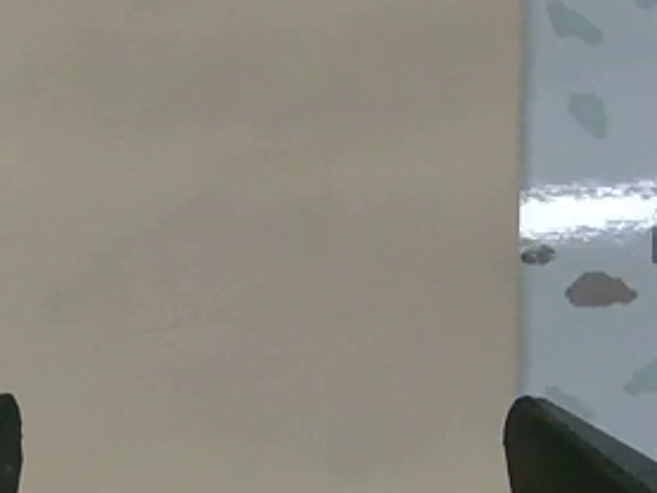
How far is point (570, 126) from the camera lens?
0.919 ft

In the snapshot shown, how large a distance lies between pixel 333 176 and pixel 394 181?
0.061ft

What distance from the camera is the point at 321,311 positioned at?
0.977ft

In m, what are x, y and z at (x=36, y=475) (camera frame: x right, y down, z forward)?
(-0.103, 0.081, 0.320)

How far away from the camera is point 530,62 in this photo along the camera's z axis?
10.84 inches

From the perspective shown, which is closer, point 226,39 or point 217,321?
point 226,39

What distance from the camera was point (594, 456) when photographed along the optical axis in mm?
113

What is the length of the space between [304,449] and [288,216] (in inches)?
3.18

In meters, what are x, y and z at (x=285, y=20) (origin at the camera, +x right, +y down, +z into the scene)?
(-0.013, -0.065, 0.273)

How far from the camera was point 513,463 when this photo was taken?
0.476ft

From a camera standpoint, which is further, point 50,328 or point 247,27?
point 50,328

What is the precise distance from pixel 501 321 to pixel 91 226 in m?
0.133

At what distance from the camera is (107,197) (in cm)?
29.0

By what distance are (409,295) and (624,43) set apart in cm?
9.6

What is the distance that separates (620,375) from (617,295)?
0.091ft

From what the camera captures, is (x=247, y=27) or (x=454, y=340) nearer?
(x=247, y=27)

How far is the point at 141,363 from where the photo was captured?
1.003ft

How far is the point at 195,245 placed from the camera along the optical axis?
0.293 meters

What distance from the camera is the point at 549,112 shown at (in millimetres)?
279

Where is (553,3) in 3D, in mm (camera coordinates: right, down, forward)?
(63, -68, 270)
